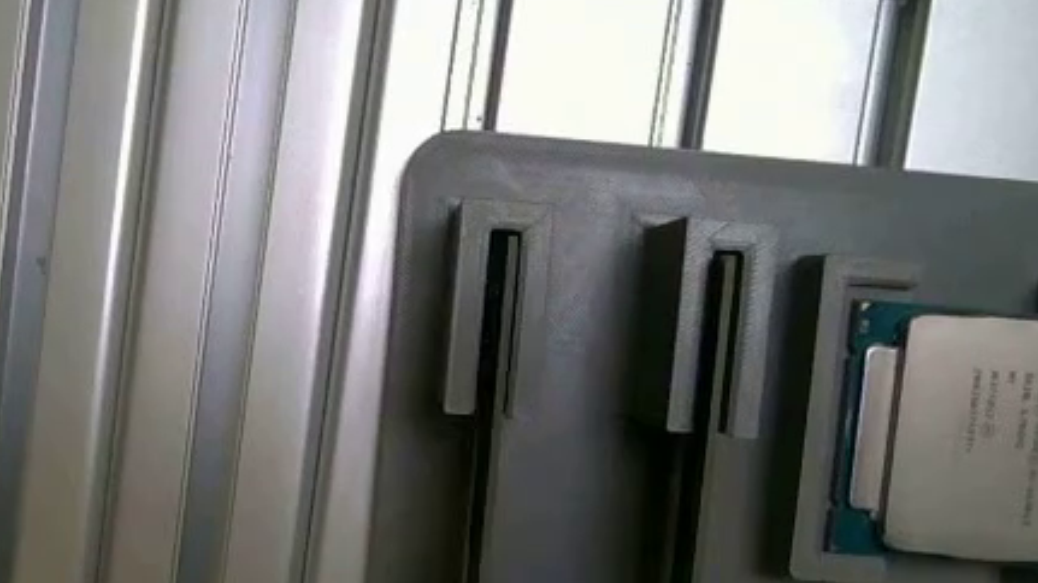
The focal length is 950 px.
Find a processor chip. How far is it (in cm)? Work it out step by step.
Location: (995, 468)
Opposite edges: (984, 561), (1013, 319)
Apparent size = √((1013 - 984)² + (561 - 319)²) = 244 px
Actual size ≈ 4.2 cm
Distance from the camera = focal length · actual size / apparent size = 950 · 4.2 / 244 = 16.4 cm
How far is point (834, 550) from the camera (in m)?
0.166
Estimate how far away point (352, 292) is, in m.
0.180
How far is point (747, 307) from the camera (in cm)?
15.0
